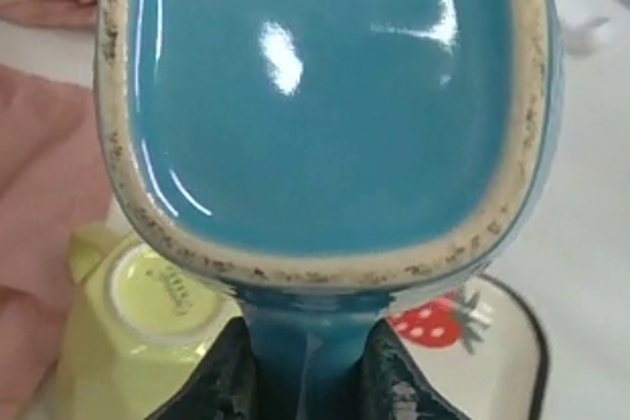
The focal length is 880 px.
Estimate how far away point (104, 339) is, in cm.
31.9
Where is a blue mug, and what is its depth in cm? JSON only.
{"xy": [329, 61], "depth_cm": 9.7}
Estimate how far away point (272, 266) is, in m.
0.099
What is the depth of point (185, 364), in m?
0.321
